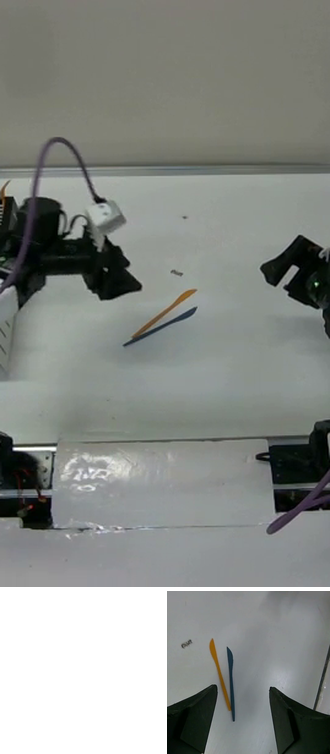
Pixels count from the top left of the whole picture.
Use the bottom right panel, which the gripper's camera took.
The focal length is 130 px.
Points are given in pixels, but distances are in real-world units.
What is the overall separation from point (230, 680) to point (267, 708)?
0.119 metres

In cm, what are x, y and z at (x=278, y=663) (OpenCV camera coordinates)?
(8.7, -2.4, 38.1)

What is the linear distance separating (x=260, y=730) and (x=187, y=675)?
22.0 centimetres

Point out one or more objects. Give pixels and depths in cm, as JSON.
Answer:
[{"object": "small dark scrap", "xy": [187, 643], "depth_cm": 32.9}]

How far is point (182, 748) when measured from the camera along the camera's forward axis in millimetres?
78

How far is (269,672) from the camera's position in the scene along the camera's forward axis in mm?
368

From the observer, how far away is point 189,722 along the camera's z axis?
0.083m

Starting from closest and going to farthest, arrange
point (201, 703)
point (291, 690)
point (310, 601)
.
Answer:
1. point (201, 703)
2. point (291, 690)
3. point (310, 601)

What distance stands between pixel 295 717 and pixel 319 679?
0.390m

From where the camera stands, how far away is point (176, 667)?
0.311 m

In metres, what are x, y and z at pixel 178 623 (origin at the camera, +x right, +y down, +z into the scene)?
(-0.178, -0.125, 0.334)

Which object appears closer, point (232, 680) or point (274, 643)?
point (232, 680)

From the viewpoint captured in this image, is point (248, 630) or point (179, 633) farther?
point (248, 630)

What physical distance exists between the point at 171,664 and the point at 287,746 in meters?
0.315

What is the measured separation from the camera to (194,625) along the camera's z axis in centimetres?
34.4

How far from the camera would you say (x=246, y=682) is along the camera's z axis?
346 mm

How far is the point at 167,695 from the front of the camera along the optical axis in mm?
294

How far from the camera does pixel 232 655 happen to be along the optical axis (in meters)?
0.351
